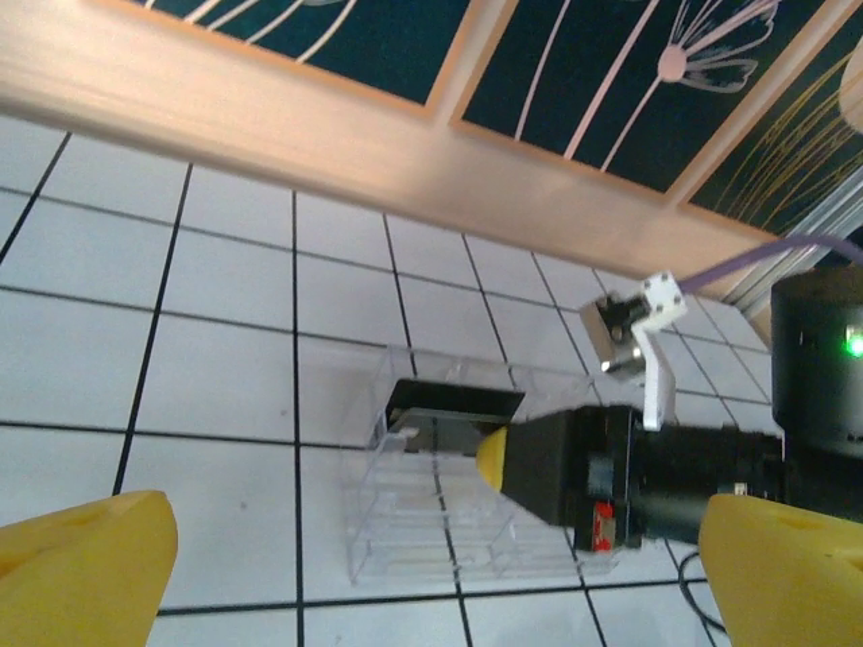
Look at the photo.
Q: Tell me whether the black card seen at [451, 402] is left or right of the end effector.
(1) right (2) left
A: 1
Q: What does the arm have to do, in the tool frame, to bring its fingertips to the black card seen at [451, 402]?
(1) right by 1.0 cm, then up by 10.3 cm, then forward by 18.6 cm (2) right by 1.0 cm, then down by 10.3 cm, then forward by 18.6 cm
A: 2
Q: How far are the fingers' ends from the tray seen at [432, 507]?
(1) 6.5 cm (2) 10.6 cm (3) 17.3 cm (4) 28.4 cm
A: 4
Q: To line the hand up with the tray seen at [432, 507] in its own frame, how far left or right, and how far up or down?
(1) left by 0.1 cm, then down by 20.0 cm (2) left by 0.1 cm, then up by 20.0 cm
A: 1
